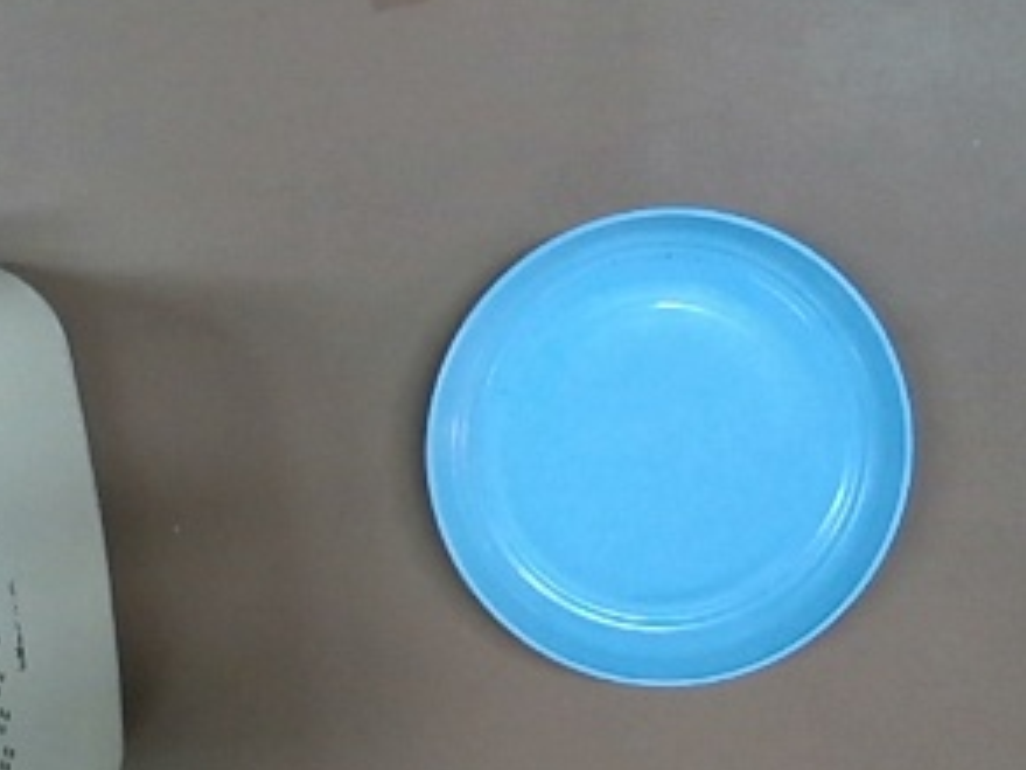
is a 30 cm opening between the fingers too small for the blue plate at pixel [670, 432]? Answer: No.
Which horizontal direction must the blue plate at pixel [670, 432] itself travel to be centred in the picture? Answer: left
